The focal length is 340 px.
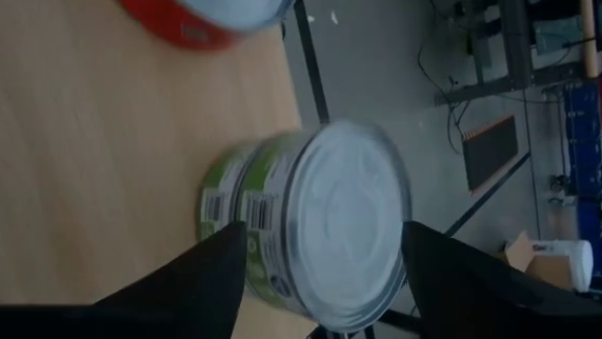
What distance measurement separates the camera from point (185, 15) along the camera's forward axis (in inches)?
5.17

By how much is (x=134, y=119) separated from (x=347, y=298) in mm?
114

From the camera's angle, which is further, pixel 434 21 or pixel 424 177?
pixel 434 21

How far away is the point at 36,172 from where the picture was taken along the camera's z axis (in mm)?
115

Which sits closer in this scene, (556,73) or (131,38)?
(131,38)

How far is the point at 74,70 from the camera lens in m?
0.125

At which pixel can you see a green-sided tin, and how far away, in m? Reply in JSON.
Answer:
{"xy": [309, 235], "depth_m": 0.126}

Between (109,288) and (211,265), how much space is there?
0.269 ft

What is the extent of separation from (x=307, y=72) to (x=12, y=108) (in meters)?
1.420

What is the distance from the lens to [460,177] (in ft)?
8.016

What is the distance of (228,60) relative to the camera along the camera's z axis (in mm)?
175

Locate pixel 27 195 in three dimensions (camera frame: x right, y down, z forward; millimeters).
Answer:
(-93, 9, 113)

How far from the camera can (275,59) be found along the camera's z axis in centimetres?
19.9

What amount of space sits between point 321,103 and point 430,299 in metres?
1.446

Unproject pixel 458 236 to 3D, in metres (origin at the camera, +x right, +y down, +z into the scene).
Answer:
(1.076, 0.458, 2.352)

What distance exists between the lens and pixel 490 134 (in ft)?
9.433

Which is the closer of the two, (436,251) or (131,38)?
(436,251)

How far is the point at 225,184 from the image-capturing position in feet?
0.469
